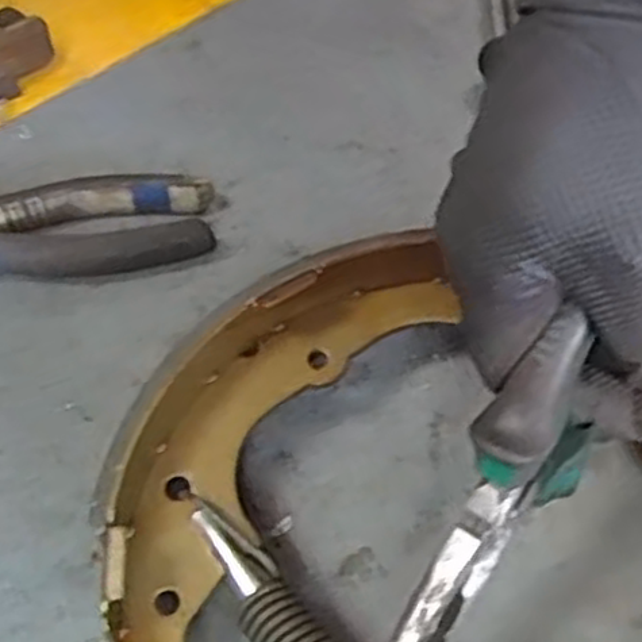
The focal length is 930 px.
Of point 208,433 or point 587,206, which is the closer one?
point 587,206

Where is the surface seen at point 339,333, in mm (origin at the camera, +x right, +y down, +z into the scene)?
(8, 5, 382)

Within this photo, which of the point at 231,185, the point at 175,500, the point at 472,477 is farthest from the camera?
the point at 231,185

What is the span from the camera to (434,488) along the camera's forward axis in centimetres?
37.4

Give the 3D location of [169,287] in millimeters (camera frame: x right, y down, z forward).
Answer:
(-70, -16, 429)

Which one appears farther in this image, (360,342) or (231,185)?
(231,185)

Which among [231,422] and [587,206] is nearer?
[587,206]

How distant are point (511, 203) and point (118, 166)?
0.28m

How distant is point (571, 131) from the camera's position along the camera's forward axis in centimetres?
22.9

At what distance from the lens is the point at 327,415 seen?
1.291 ft

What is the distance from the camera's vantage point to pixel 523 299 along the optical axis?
0.25 metres

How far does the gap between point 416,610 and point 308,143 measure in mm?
278

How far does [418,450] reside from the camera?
38.4 cm

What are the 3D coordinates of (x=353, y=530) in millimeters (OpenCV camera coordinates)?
(13, 82, 363)

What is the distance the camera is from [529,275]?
0.806ft

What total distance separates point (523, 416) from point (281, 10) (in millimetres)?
363

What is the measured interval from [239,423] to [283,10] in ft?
0.98

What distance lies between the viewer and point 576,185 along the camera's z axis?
0.23 meters

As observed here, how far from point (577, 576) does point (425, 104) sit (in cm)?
26.3

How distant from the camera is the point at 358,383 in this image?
403mm

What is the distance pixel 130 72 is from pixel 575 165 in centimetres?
34.7

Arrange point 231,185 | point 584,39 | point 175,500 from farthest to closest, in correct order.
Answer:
point 231,185 → point 175,500 → point 584,39

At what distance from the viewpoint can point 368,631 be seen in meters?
0.34
